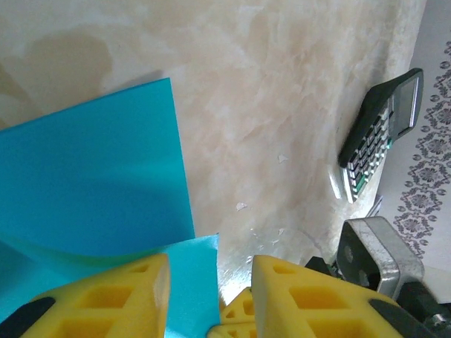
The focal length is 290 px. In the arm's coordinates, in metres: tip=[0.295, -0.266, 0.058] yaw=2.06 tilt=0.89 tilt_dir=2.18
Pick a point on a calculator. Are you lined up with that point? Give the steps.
Calculator: pixel (388, 111)
Where the gripper would land if lowered straight down: (131, 223)
Error right in the picture ≈ 0.334 m
Error up in the picture ≈ 0.002 m
Picture right, in the arm's axes = (cos(yaw), sin(yaw)) = (cos(2.06), sin(2.06)) = (-0.470, 0.883)
Picture up, in the arm's axes = (-sin(yaw), cos(yaw)) = (-0.883, -0.470)
Move = error right × picture right + error up × picture up = 0.334 × (-0.470, 0.883) + 0.002 × (-0.883, -0.470) = (-0.159, 0.294) m
New position = tip + move = (0.295, -0.266) + (-0.159, 0.294) = (0.136, 0.028) m
Length of the move = √((-0.159)² + 0.294²) = 0.334 m
Lined up (within 0.02 m)? 0.334 ≥ 0.02, so no
